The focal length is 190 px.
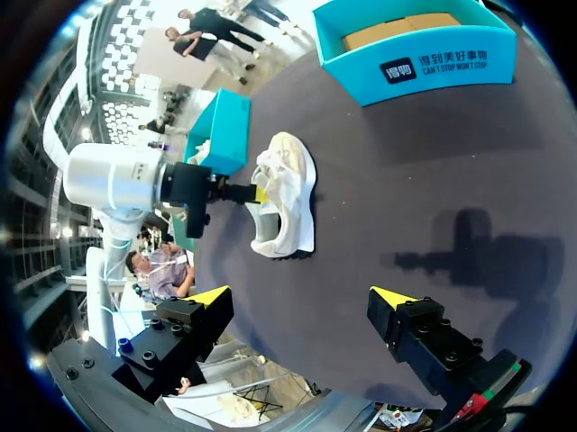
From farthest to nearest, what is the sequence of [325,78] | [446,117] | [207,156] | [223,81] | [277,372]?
[223,81], [277,372], [207,156], [325,78], [446,117]

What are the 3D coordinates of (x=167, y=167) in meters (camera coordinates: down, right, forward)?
(-0.079, -0.197, 0.221)

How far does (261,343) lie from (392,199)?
567 mm

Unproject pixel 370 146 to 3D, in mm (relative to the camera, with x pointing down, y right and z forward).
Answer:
(-141, 130, 319)

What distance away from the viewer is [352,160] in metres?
0.344

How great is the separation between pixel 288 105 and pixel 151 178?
0.430 m

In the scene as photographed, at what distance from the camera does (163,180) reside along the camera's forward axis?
0.216m

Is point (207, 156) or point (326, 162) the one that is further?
point (207, 156)

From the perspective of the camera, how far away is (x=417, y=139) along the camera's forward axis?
0.846ft

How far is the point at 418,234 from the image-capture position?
0.260 meters

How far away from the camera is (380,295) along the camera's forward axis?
0.317ft

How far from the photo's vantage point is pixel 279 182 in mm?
348

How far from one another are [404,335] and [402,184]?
275 mm

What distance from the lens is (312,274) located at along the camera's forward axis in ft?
1.301

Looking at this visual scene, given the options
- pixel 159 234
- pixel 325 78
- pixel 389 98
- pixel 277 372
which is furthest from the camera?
pixel 159 234

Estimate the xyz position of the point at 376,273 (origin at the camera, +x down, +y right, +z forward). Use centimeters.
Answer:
(9.1, 13.2, 30.5)

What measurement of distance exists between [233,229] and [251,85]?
8.828 ft

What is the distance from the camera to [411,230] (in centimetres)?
26.9

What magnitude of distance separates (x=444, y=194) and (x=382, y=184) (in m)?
0.111

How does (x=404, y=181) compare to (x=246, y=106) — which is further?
(x=246, y=106)

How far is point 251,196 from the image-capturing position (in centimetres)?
31.8

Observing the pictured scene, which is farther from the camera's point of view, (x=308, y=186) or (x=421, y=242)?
(x=308, y=186)

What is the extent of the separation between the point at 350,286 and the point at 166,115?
760.2 centimetres
